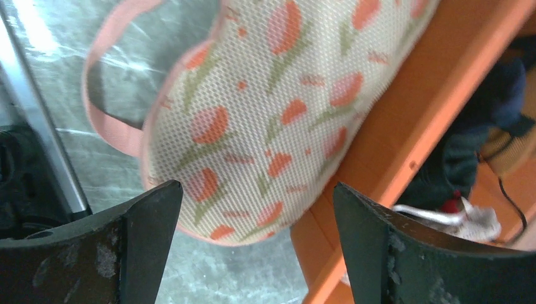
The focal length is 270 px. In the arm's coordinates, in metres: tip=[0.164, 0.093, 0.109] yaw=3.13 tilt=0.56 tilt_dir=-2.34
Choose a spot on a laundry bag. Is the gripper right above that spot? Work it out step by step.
Laundry bag: at (270, 92)
Going straight down, the gripper lands at: (229, 146)
Gap right in the image ≈ 0.029 m
Gap up in the image ≈ 0.037 m
Image right, in the arm's axes = (cos(yaw), sin(yaw)) = (cos(3.13), sin(3.13)) = (-1.000, 0.012)
Image up, in the arm's axes = (-sin(yaw), cos(yaw)) = (-0.012, -1.000)
Move = gap right × image right + gap up × image up = 0.029 × (-1.000, 0.012) + 0.037 × (-0.012, -1.000) = (-0.029, -0.037) m
New position = tip + move = (0.164, 0.093) + (-0.029, -0.037) = (0.135, 0.056) m
Length of the move = √((-0.029)² + (-0.037)²) = 0.047 m
Lined up (within 0.02 m)? 0.047 ≥ 0.02, so no
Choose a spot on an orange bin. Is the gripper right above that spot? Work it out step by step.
Orange bin: at (475, 25)
Going straight down, the gripper lands at: (229, 146)
Gap right in the image ≈ 0.157 m
Gap up in the image ≈ 0.078 m
Image right, in the arm's axes = (cos(yaw), sin(yaw)) = (cos(3.13), sin(3.13)) = (-1.000, 0.012)
Image up, in the arm's axes = (-sin(yaw), cos(yaw)) = (-0.012, -1.000)
Move = gap right × image right + gap up × image up = 0.157 × (-1.000, 0.012) + 0.078 × (-0.012, -1.000) = (-0.158, -0.076) m
New position = tip + move = (0.164, 0.093) + (-0.158, -0.076) = (0.006, 0.017) m
Length of the move = √((-0.158)² + (-0.076)²) = 0.175 m
Lined up (within 0.02 m)? 0.175 ≥ 0.02, so no
